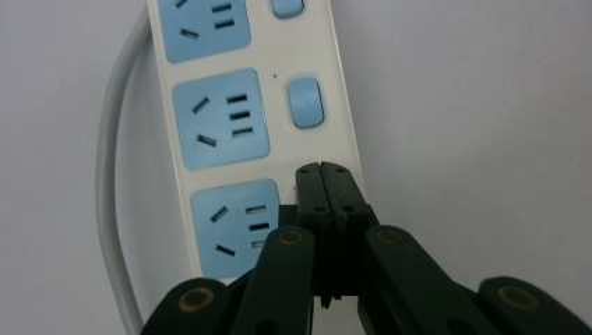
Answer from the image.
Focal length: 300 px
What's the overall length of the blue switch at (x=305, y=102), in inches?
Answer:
Probably 0.7 in.
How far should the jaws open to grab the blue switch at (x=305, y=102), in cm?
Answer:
I'd say 1.2 cm.
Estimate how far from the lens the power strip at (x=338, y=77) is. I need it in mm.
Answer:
I'd say 111 mm.
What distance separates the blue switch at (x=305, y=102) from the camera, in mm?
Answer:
110 mm, roughly.
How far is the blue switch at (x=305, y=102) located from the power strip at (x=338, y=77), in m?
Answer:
I'd say 0.015 m.
